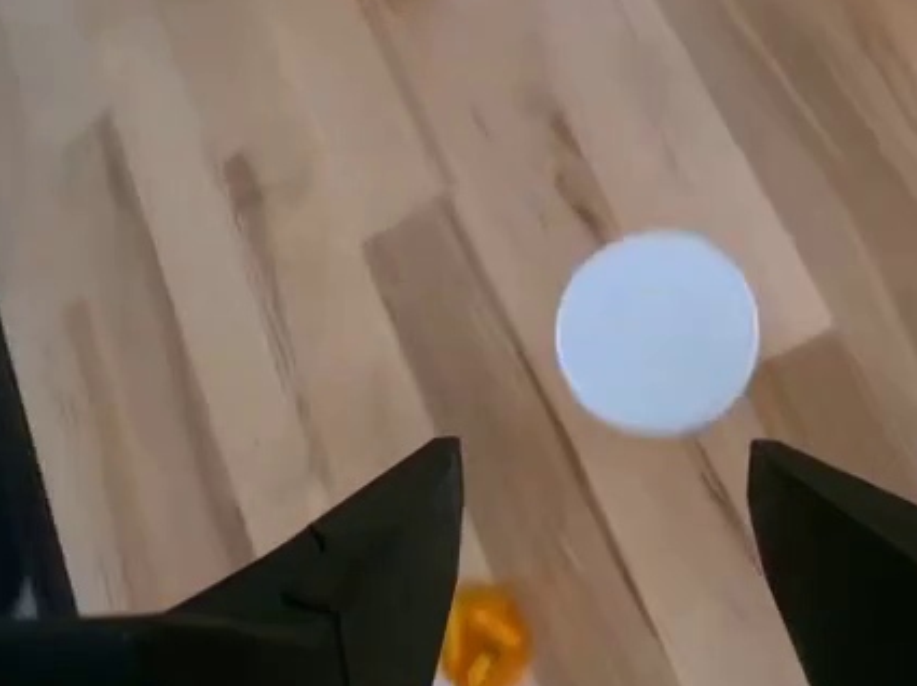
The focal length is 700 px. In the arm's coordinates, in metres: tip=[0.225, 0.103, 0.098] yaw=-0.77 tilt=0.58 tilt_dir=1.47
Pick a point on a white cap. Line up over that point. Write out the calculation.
White cap: pixel (661, 328)
Where the gripper would land: (677, 449)
Error right in the image ~ -0.003 m
Error up in the image ~ 0.026 m
Image right, in the arm's axes = (cos(yaw), sin(yaw)) = (cos(-0.77), sin(-0.77)) = (0.718, -0.696)
Image up, in the arm's axes = (-sin(yaw), cos(yaw)) = (0.696, 0.718)
Move = error right * image right + error up * image up = -0.003 * (0.718, -0.696) + 0.026 * (0.696, 0.718) = (0.016, 0.021) m
Target = tip + move = (0.225, 0.103) + (0.016, 0.021) = (0.241, 0.124) m
Distance to move = sqrt(0.016**2 + 0.021**2) = 0.026 m
Lined up to begin with (within 0.02 m)? 0.026 >= 0.02, so no
